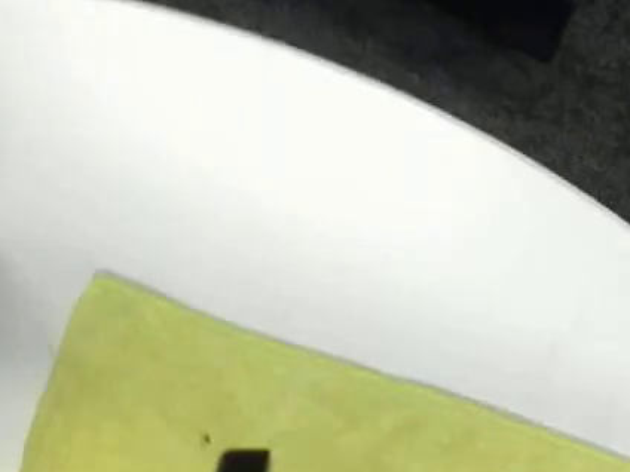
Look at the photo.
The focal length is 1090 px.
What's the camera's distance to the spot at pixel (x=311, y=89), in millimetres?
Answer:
about 505 millimetres
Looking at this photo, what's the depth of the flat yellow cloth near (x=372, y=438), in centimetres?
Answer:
about 52.9 centimetres
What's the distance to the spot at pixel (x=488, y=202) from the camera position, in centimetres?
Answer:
about 52.1 centimetres
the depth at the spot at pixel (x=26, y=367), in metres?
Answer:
about 0.506 metres
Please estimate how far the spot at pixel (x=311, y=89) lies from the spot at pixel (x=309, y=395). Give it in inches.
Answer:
about 5.7 inches
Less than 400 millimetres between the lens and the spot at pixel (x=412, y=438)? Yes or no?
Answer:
no
